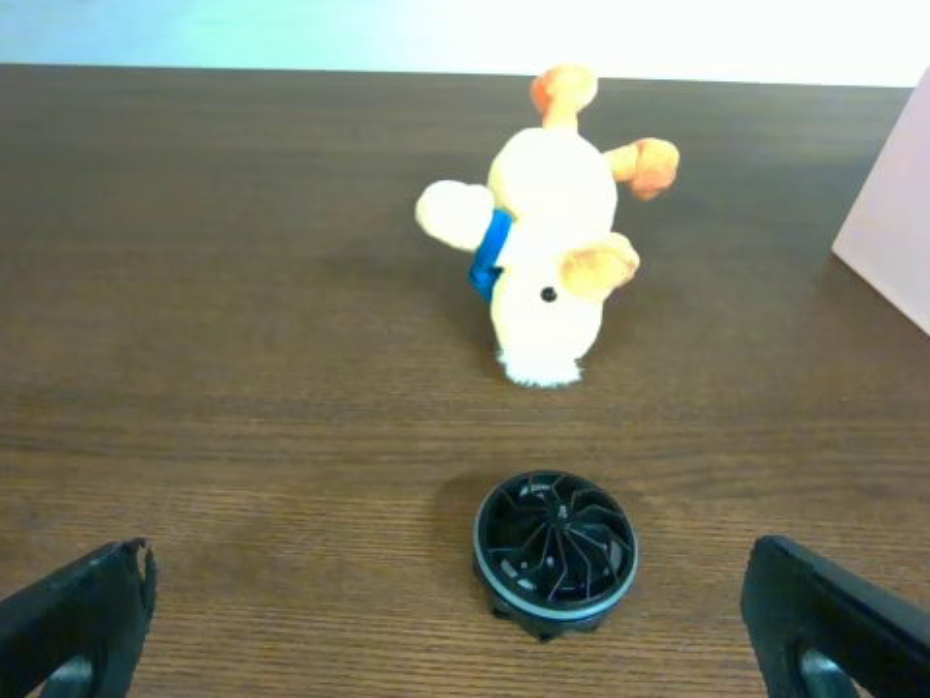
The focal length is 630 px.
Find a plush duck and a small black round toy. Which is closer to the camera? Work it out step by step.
Plush duck: at (547, 245), depth ≈ 27.0 cm
Small black round toy: at (551, 547), depth ≈ 19.6 cm
Depths: 19.6 < 27.0
Closer: small black round toy
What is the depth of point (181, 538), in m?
0.223
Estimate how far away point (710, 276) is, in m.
0.339
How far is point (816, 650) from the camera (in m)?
0.078
